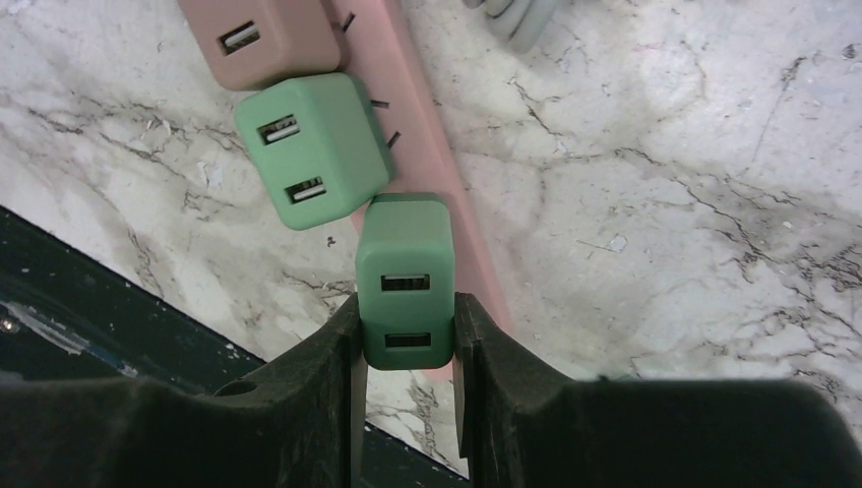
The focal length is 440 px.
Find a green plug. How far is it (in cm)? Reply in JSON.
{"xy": [405, 259], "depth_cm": 11.1}
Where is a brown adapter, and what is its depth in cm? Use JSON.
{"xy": [269, 41], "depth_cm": 11.2}
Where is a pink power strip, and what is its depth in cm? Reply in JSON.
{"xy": [437, 173], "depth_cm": 16.3}
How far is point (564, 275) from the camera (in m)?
0.20
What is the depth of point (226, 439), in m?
0.05
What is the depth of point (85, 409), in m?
0.03
